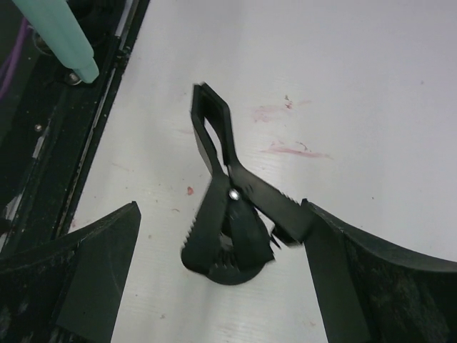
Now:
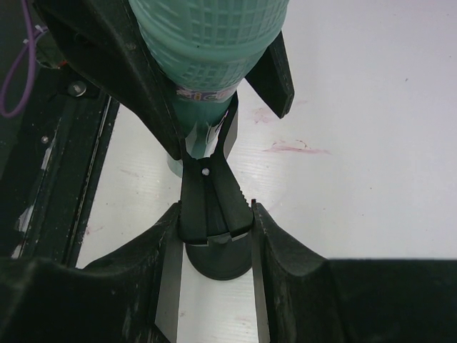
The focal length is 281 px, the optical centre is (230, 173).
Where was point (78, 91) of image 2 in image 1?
[74, 80]
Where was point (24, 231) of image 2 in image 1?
[11, 219]
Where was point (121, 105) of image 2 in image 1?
[117, 96]
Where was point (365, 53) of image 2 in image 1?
[378, 53]
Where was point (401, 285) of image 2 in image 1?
on the gripper
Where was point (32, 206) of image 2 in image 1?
[21, 195]
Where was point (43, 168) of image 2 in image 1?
[35, 156]
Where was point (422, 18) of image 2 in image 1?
[445, 16]
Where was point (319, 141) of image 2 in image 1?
[321, 144]
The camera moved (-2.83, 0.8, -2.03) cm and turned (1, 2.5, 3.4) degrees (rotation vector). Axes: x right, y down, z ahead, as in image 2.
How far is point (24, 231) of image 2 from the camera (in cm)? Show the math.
Same point in image 1: (11, 219)
Lens distortion: small
Corrected for the turn = (11, 219) rotated by (-1, -2.5, -3.4) degrees = (-7, 240)
Shift in x = -7 - 24 = -31 px
Pixels from centre = -7 - 230 = -237 px
Depth = (focal length · move right - pixels from centre · move ahead) / shift = (281 · (-2.83) - (-237) · (-2.03)) / (-31) = (-795.23 - 481.11) / (-31) = -1276.34 / (-31) = 41.2 cm
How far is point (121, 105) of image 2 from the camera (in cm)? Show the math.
Same point in image 1: (117, 96)
Lens distortion: small
Corrected for the turn = (117, 96) rotated by (-1, -2.5, -3.4) degrees = (99, 107)
Shift in x = 99 - 121 = -22 px
Pixels from centre = 99 - 230 = -131 px
Depth = (focal length · move right - pixels from centre · move ahead) / shift = (281 · (-2.83) - (-131) · (-2.03)) / (-22) = (-795.23 - 265.93) / (-22) = -1061.16 / (-22) = 48.2 cm
